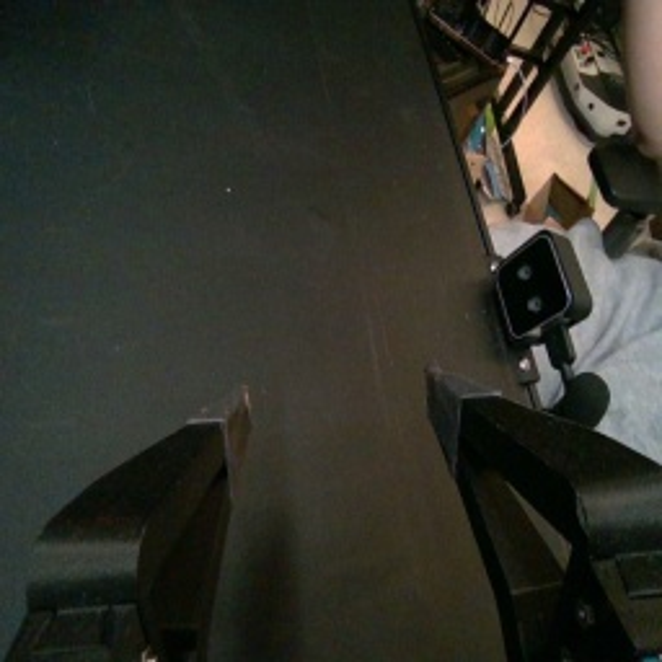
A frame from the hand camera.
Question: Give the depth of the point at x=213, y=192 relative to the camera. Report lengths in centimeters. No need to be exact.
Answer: 25 centimeters or so.

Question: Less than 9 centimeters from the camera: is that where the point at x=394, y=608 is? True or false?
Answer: False.

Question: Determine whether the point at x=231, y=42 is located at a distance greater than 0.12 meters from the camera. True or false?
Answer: True.

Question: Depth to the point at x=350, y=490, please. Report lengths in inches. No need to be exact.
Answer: 9 inches.

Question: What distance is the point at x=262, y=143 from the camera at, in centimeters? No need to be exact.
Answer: Roughly 28 centimeters from the viewpoint.

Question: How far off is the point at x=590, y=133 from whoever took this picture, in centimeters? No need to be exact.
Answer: I'd estimate 224 centimeters.

